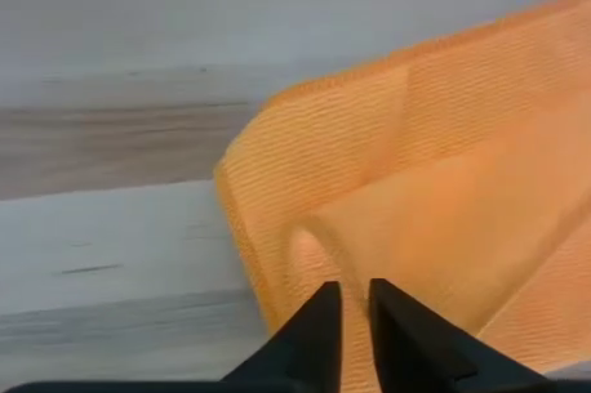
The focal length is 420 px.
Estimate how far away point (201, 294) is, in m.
0.165
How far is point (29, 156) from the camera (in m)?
0.156
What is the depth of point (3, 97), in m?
0.153
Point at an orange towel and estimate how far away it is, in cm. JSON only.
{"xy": [485, 170], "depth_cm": 15.5}
